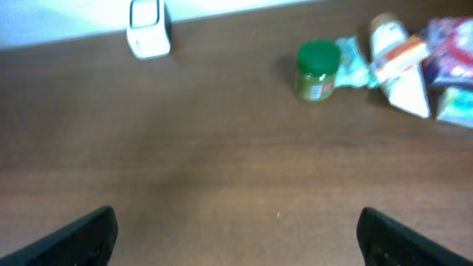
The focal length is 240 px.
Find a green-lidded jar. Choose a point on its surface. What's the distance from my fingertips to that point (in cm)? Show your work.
Where the fingertips would meet: at (233, 220), depth: about 9.5 cm
Green-lidded jar: at (319, 55), depth: about 37.0 cm
Ahead = object depth - fingertip depth = 37.0 - 9.5 = 27.5 cm
Right of the fingertips: about 13.2 cm
Down from the fingertips: about -15.3 cm
Total distance = sqrt(ahead^2 + right^2 + down^2) = sqrt(27.5^2 + 13.2^2 + (-15.3)^2) = 34.1 cm
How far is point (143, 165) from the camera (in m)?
0.415
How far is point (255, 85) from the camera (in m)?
0.474
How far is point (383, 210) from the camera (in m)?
0.315
